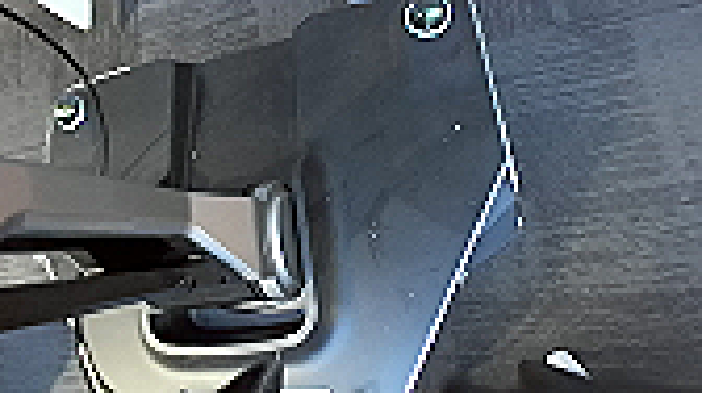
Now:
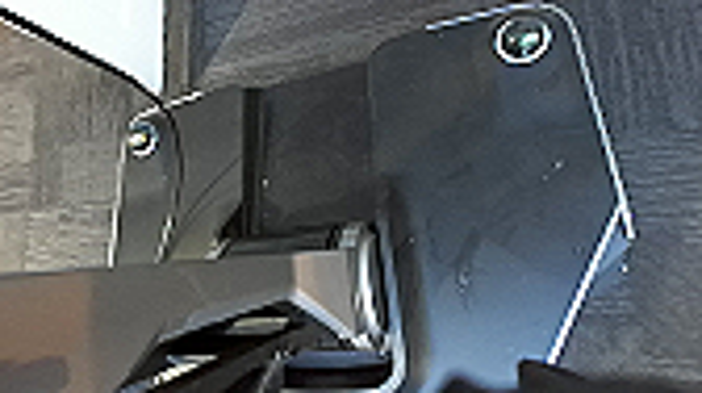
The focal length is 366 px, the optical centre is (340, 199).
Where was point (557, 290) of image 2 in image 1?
[452, 240]
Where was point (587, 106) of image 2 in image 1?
[482, 76]
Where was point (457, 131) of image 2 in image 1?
[371, 100]
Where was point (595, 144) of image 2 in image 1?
[487, 107]
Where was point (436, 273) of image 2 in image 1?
[350, 229]
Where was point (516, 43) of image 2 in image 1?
[422, 18]
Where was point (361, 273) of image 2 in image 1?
[270, 223]
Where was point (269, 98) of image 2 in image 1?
[201, 73]
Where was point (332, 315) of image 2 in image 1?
[231, 253]
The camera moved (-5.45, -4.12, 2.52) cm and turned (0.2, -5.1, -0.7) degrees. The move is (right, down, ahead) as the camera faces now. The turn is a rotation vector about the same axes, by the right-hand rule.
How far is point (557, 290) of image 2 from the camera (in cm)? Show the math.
In image 1: (452, 240)
Lens distortion: small
With the camera's turn undone = (452, 240) rotated by (-0.2, 5.1, 0.7) degrees = (488, 244)
Shift in x = 488 - 557 = -69 px
Pixels from centre = 488 - 340 = 148 px
Depth = (focal length · move right - pixels from centre · move ahead) / shift = (366 · (-5.45) - 148 · 2.52) / (-69) = (-1994.7 - 372.96) / (-69) = -2367.66 / (-69) = 34.3 cm
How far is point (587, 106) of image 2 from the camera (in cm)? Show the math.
In image 1: (482, 76)
Lens distortion: small
With the camera's turn undone = (482, 76) rotated by (-0.2, 5.1, 0.7) degrees = (522, 75)
Shift in x = 522 - 587 = -65 px
Pixels from centre = 522 - 340 = 182 px
Depth = (focal length · move right - pixels from centre · move ahead) / shift = (366 · (-5.45) - 182 · 2.52) / (-65) = (-1994.7 - 458.64) / (-65) = -2453.34 / (-65) = 37.7 cm
